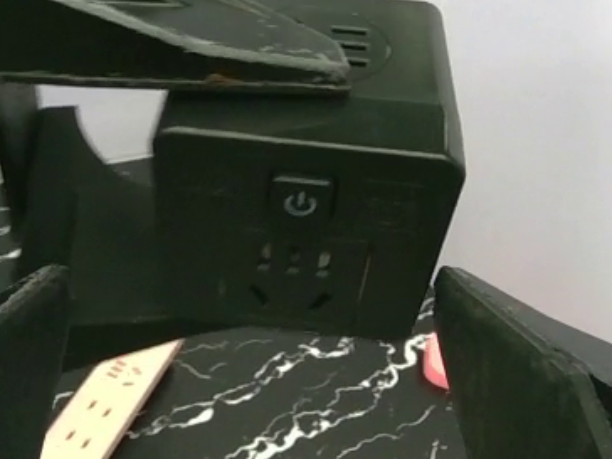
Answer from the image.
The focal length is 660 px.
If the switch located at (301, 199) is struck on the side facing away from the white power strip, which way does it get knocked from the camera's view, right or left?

left

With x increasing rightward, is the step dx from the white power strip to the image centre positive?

yes

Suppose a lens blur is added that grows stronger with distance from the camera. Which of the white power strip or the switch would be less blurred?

the switch

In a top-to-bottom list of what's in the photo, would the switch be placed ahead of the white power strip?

yes

